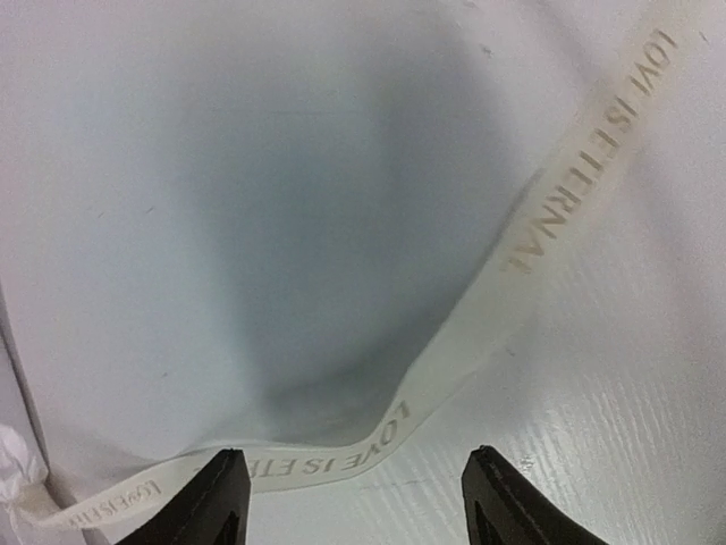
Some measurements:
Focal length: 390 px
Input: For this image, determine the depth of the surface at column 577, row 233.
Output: 11.6 cm
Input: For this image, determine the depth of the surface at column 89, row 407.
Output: 19.5 cm
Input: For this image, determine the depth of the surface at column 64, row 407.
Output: 20.6 cm
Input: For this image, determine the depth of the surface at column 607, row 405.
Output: 11.6 cm
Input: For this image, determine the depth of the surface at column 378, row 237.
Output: 13.7 cm
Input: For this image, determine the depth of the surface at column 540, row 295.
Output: 12.2 cm
